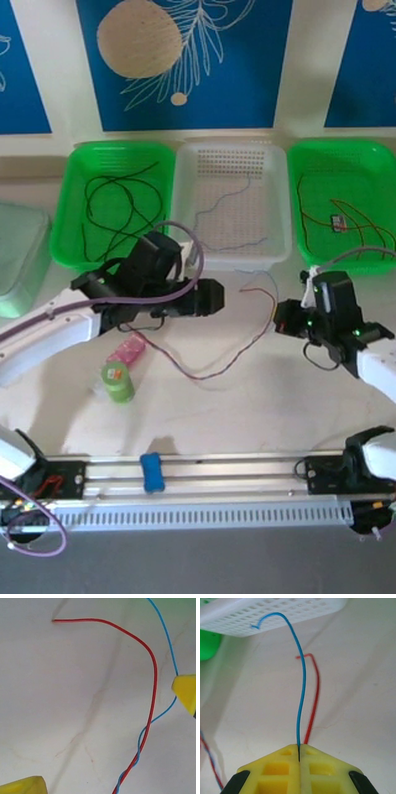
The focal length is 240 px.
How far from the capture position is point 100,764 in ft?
0.934

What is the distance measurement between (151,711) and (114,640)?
0.109 metres

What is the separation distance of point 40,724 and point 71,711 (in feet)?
0.121

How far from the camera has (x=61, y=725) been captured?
269 millimetres

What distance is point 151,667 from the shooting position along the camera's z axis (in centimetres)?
34.2

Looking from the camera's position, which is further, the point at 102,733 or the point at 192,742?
the point at 192,742

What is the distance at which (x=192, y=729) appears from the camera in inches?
14.46

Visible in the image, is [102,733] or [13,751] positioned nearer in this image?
[13,751]

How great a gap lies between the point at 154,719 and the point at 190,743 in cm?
8.1

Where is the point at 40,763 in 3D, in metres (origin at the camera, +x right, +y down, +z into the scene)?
(-0.058, 0.069, 0.253)

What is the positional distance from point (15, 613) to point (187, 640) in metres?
0.267

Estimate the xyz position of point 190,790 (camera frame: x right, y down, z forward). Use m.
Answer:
(0.138, 0.142, 0.350)

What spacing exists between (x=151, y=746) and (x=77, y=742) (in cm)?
10.8

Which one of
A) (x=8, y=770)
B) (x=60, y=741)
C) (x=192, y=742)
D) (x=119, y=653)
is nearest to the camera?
(x=8, y=770)

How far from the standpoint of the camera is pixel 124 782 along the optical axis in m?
0.297

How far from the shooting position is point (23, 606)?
0.265 m

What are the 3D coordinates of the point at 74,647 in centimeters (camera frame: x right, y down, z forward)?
(-2.7, -5.7, 28.7)

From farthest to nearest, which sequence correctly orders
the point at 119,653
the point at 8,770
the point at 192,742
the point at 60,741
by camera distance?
the point at 192,742 > the point at 119,653 > the point at 60,741 > the point at 8,770

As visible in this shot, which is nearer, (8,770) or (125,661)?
(8,770)

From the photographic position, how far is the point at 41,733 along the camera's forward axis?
25.7cm

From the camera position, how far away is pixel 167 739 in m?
0.340

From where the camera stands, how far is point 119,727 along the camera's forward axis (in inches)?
11.97

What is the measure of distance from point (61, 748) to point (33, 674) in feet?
0.275
